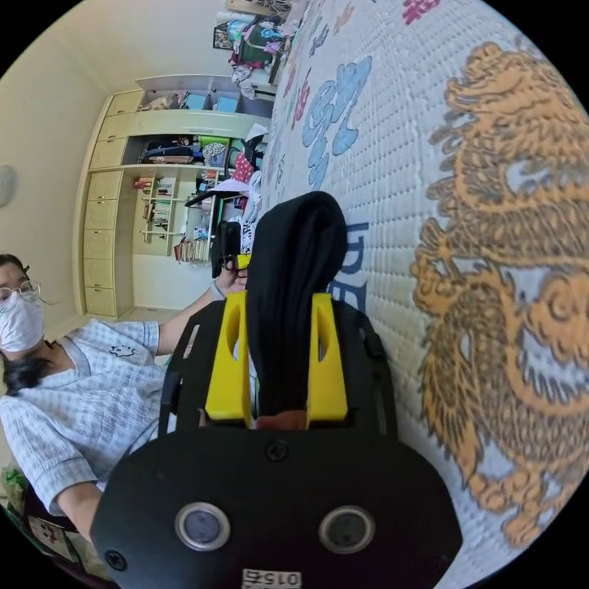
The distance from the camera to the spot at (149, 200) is 217.5 cm.
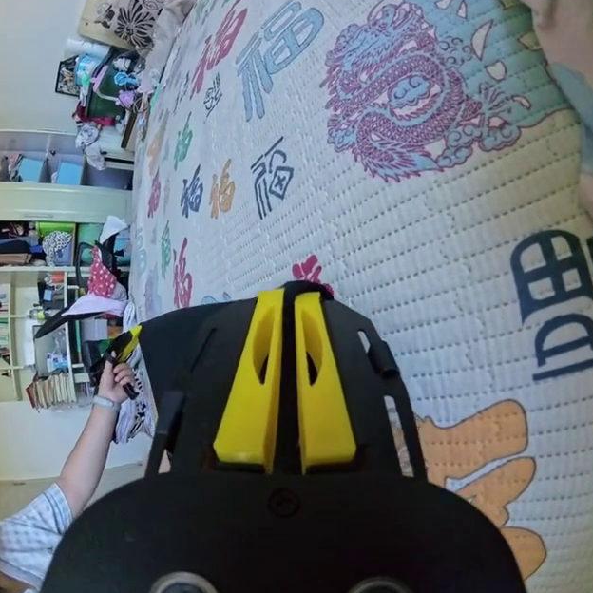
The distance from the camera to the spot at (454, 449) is 11.1 cm.
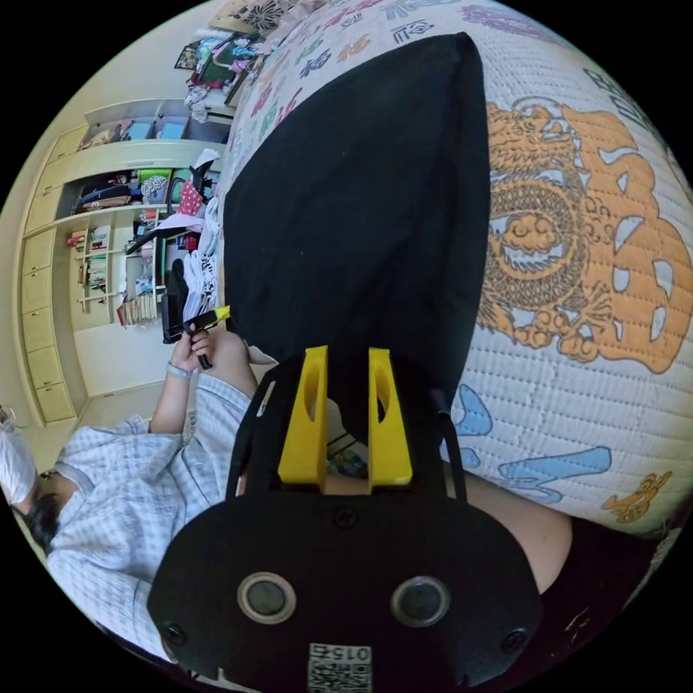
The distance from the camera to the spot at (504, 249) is 8.5 cm.
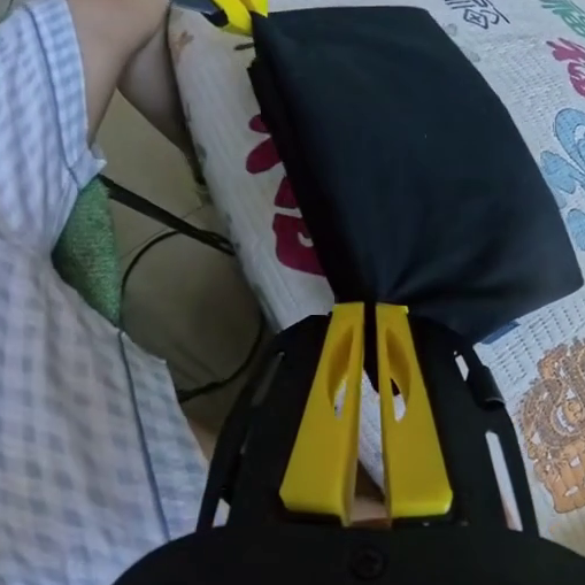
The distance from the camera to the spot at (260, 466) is 6.6 cm.
